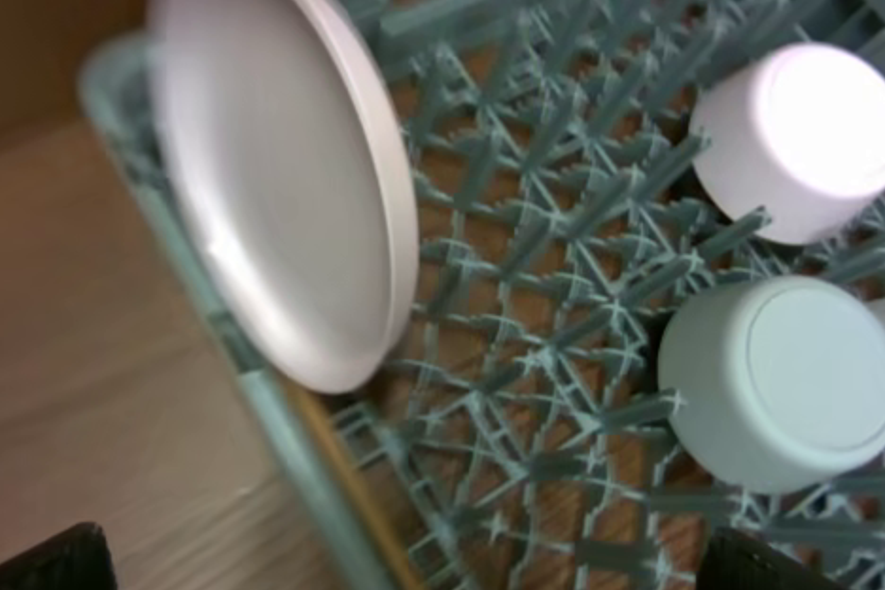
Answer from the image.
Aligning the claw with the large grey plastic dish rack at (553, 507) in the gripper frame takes 8.3 cm right and 16.2 cm down.
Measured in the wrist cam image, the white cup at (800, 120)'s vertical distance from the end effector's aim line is 3.9 cm up.
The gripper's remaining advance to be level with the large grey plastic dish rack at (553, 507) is 20.3 cm.
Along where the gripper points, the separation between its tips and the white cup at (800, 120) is 28.5 cm.
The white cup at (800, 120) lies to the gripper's right.
